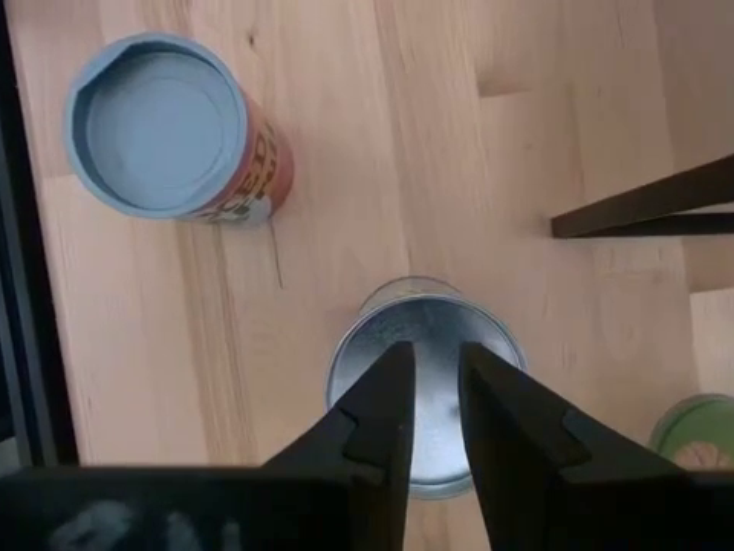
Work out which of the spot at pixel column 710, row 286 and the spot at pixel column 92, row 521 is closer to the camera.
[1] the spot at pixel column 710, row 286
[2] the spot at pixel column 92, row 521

[2]

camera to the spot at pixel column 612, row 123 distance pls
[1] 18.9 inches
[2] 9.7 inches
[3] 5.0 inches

[2]

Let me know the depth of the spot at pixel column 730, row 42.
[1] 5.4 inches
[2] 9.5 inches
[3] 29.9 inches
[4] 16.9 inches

[2]

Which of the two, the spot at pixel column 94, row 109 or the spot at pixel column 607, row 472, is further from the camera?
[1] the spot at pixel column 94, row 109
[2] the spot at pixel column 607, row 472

[1]

